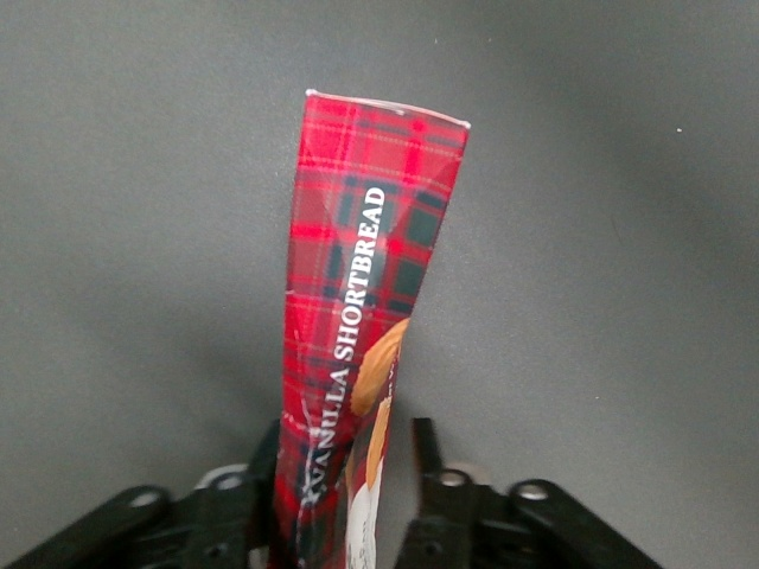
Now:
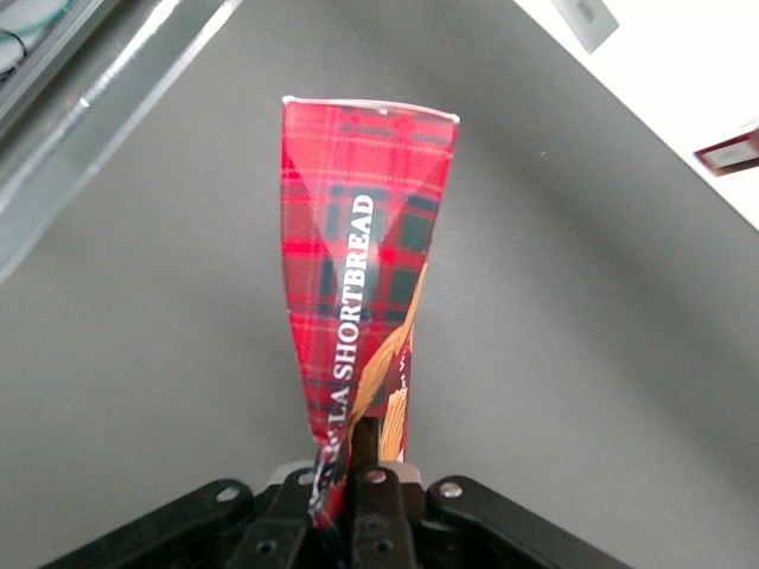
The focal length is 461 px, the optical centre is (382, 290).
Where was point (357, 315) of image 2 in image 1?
moved
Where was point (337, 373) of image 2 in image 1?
moved
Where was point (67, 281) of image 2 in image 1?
out of view
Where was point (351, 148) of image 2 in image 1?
moved
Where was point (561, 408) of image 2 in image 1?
out of view
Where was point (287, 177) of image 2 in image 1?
moved
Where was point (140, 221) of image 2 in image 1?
out of view
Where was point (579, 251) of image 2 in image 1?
[741, 328]
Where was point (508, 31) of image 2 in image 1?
out of view
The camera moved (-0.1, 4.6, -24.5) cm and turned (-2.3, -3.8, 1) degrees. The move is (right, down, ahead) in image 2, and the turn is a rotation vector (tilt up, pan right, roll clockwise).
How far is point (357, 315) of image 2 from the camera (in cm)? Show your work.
Same point in image 1: it moved, so can't triangulate
Depth by eye ≈ 10.4 cm
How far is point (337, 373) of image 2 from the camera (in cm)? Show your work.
Same point in image 1: it moved, so can't triangulate
Depth by eye ≈ 10.5 cm
